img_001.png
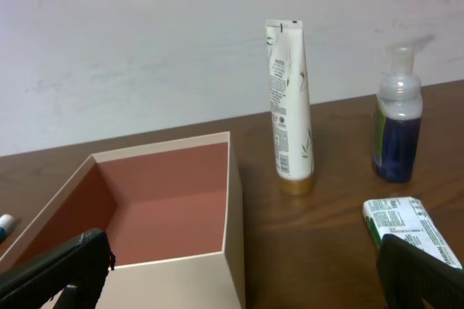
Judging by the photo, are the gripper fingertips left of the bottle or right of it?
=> left
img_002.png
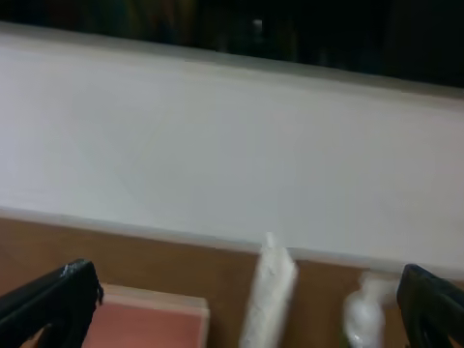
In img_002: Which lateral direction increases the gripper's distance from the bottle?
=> left
